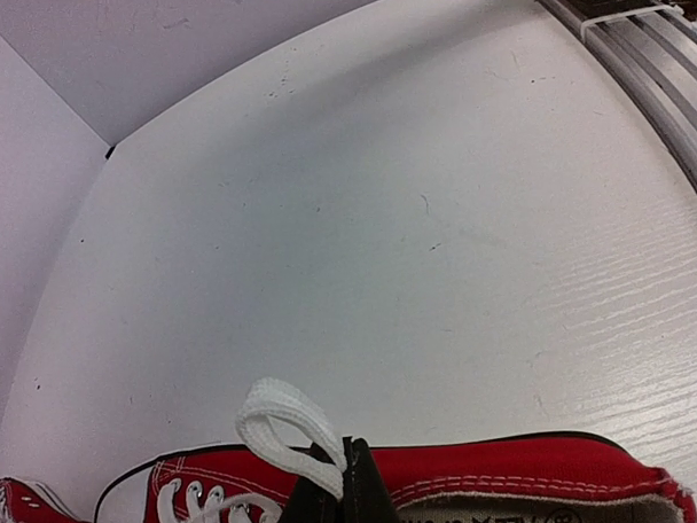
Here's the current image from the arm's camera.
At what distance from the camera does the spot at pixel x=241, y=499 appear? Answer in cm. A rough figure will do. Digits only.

12

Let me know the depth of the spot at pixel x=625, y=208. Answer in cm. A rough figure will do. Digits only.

16

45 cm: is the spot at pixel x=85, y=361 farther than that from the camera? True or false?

false

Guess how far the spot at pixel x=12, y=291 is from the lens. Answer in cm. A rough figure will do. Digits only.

44

